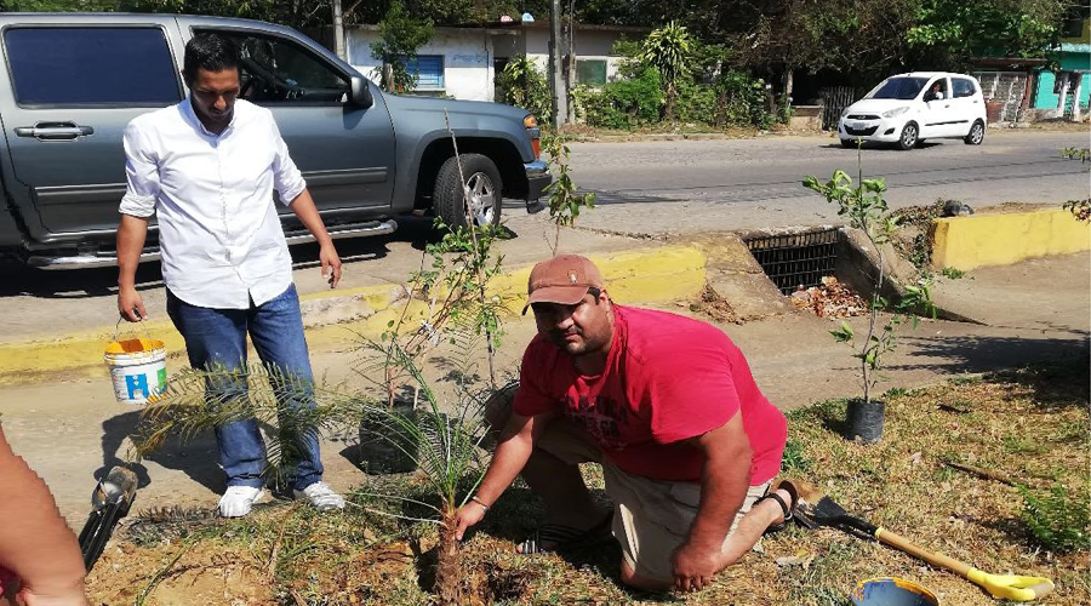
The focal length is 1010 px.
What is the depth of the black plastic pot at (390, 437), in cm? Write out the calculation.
Opposite edges: (397, 399), (397, 473)
Actual size ≈ 32.6 cm
Size in pixels = 473 − 399 = 74 px
Depth = focal length × actual size / size in pixels = 1010 × 32.6 / 74 = 444.9 cm
